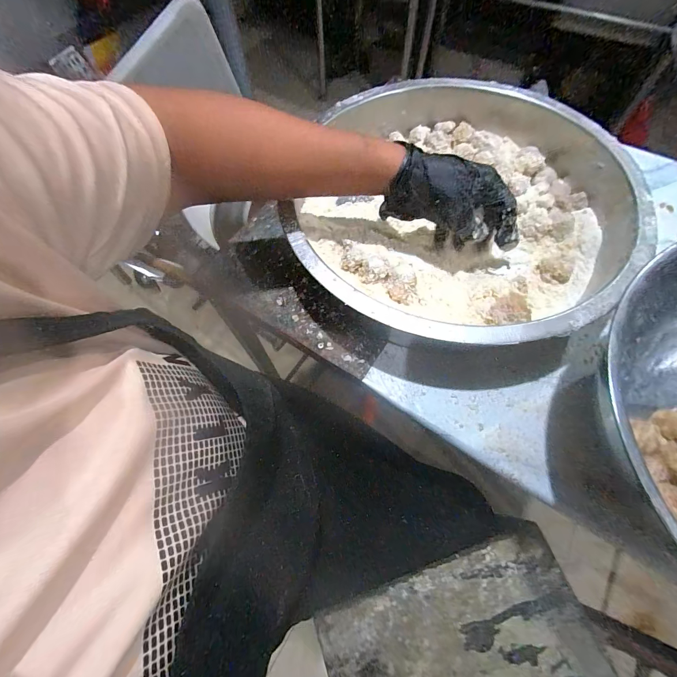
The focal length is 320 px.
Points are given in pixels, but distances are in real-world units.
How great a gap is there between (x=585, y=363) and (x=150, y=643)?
40.3 cm

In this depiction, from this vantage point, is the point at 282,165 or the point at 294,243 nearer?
the point at 282,165

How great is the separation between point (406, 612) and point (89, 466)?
391 millimetres

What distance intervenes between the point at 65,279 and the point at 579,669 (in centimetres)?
58.6

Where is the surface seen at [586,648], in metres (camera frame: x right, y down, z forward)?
(0.270, 0.337, 0.352)

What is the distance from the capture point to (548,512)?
3.420 feet

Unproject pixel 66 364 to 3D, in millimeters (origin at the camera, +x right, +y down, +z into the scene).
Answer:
(-130, 12, 155)

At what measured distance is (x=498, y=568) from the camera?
1.263ft

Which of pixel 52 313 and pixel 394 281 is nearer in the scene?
pixel 52 313

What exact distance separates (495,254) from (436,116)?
0.768ft

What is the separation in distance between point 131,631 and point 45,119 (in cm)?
25.1

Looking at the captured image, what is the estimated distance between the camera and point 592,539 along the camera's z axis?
1019mm

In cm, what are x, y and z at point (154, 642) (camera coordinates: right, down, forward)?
(-8.2, 13.6, 14.5)

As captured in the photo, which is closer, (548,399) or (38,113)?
(38,113)

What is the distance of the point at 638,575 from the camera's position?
932 millimetres

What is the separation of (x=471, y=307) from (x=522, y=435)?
0.132 m

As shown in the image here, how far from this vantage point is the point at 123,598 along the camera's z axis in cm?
13.7

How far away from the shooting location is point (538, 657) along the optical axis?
1.153 feet

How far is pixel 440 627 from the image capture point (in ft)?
1.194

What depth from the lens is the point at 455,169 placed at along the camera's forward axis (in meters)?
0.290

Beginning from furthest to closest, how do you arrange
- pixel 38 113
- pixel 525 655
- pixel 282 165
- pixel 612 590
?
pixel 612 590, pixel 525 655, pixel 282 165, pixel 38 113

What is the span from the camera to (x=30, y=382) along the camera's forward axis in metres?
0.139

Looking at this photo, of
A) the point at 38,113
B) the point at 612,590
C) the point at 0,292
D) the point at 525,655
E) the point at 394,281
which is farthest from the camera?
the point at 612,590
